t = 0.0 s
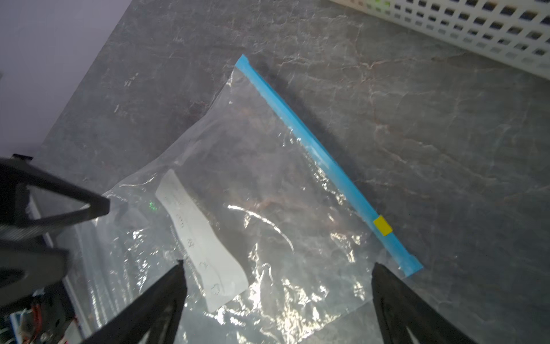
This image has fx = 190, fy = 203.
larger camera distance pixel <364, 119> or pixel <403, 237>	Pixel <364, 119>.
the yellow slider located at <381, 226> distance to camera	16.2cm.
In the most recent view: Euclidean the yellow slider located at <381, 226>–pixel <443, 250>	5.0cm.
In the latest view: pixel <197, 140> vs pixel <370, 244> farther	Pixel <197, 140>.
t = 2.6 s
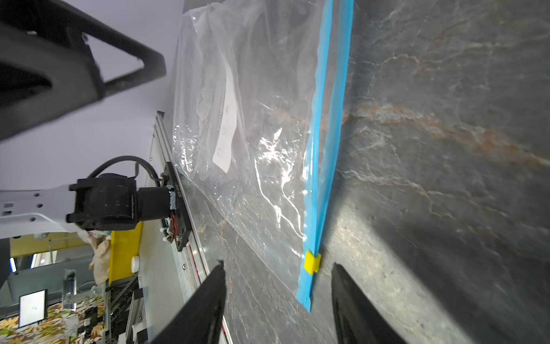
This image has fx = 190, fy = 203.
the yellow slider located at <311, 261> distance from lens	14.2cm.
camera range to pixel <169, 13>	46.9cm.
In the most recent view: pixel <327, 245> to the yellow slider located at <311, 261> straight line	1.6cm.
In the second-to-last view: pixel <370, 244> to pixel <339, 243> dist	2.7cm.
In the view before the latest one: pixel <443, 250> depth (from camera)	15.6cm.
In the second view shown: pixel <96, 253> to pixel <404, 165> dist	96.6cm.
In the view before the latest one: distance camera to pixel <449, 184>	16.4cm.
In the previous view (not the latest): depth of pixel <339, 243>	18.2cm.
